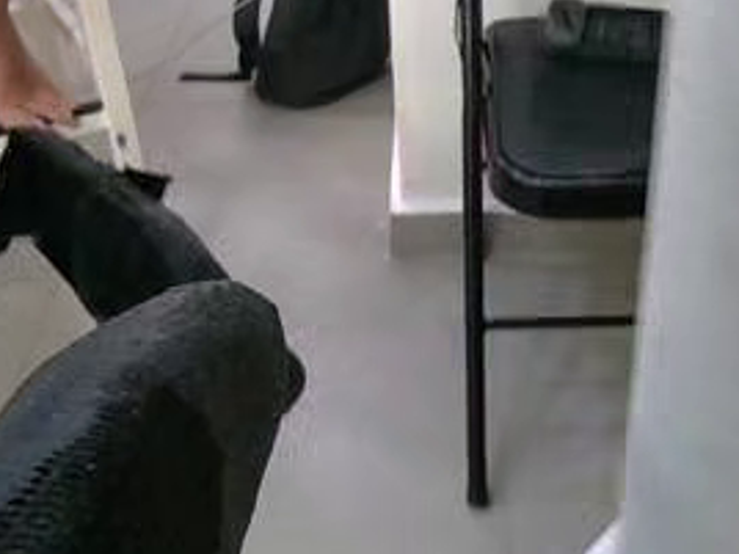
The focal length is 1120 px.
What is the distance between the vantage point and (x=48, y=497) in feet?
0.224

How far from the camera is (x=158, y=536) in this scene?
7.5 cm

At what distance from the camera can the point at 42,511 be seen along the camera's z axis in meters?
0.067

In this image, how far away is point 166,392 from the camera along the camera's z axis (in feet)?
0.268

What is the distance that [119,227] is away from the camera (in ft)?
0.728

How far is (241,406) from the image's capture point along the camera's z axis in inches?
3.72

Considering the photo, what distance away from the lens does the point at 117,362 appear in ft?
0.266

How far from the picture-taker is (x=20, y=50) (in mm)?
1205

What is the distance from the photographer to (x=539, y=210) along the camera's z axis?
93.5 centimetres
